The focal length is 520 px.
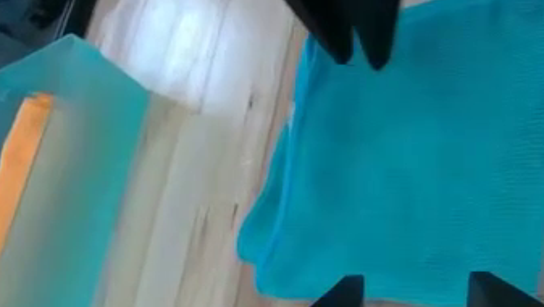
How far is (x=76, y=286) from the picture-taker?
15.46 inches

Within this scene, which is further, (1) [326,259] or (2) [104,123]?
(2) [104,123]

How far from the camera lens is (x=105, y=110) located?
0.428m

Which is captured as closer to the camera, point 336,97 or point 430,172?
point 430,172

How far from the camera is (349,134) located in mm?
272

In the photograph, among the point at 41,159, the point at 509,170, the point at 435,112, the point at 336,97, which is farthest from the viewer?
the point at 41,159

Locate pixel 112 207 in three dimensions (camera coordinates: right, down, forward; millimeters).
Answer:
(-118, 42, 420)

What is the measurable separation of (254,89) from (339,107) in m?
0.092

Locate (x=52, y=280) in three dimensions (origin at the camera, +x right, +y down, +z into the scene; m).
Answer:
(-0.148, 0.088, 0.382)

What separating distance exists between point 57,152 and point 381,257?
0.858ft

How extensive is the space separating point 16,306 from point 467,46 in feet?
1.058

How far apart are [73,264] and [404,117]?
26.6 cm

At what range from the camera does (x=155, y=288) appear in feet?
1.150

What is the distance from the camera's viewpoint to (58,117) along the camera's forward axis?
0.401 metres

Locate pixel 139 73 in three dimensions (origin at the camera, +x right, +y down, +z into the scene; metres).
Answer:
(-0.111, -0.068, 0.487)

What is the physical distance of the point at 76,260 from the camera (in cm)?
39.5

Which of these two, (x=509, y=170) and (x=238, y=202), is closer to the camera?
(x=509, y=170)

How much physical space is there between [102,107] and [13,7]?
136.02 inches

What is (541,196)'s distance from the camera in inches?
7.50

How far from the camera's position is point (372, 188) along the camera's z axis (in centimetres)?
25.0

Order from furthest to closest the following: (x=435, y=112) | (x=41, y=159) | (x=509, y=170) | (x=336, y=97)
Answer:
(x=41, y=159), (x=336, y=97), (x=435, y=112), (x=509, y=170)

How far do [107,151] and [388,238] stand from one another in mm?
263

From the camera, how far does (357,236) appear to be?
0.803ft
